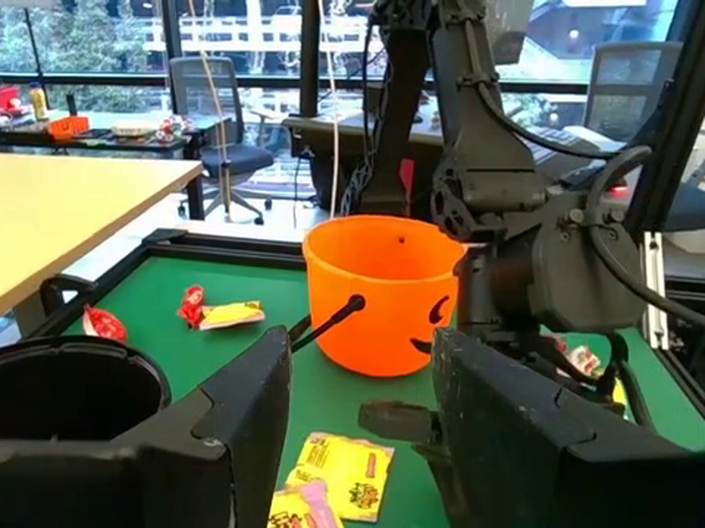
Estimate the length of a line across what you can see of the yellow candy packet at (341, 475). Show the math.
Physical size ≈ 7.3 cm
Endpoints: (299, 463), (383, 488)
Apparent size = √((383 − 299)² + (488 − 463)²) = 88 px
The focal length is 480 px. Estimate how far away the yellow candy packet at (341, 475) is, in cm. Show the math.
Depth = focal length × physical size / apparent size = 480 × 7.3 / 88 = 39.8 cm
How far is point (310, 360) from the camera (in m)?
0.54
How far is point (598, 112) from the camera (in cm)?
257.7
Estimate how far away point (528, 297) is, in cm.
27.6
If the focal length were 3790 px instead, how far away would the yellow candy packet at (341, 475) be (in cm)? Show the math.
Depth = focal length × physical size / apparent size = 3790 × 7.3 / 88 = 314.4 cm
